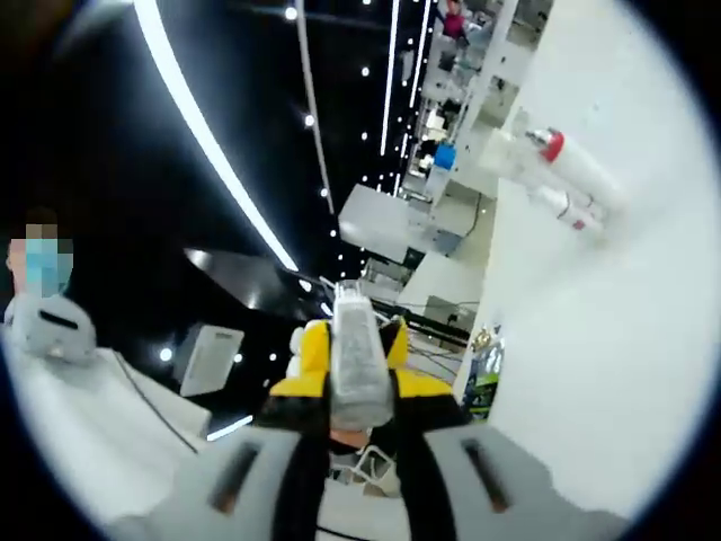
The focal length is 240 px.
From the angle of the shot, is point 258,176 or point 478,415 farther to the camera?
point 258,176

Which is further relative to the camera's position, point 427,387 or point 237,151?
point 237,151

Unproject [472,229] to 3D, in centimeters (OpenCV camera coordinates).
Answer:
(182.2, -63.3, 355.3)

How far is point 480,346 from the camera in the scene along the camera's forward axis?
1.430 feet

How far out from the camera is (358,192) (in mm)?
5118

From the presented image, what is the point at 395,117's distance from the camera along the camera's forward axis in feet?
17.494

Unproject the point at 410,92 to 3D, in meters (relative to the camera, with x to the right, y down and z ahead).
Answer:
(1.261, -4.520, 4.786)

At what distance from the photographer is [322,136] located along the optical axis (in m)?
3.393

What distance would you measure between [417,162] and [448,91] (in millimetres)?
2068

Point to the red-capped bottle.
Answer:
(575, 169)

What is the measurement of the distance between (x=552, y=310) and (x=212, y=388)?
3449 mm

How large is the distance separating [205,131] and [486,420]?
6.892ft

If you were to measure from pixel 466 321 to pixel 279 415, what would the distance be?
7.492 feet

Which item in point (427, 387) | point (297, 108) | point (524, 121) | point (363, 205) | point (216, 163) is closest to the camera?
point (427, 387)

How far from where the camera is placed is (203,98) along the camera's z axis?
4.348 feet

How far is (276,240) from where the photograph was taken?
3.026 metres

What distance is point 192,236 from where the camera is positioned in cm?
197.2

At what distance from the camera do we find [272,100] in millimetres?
2077
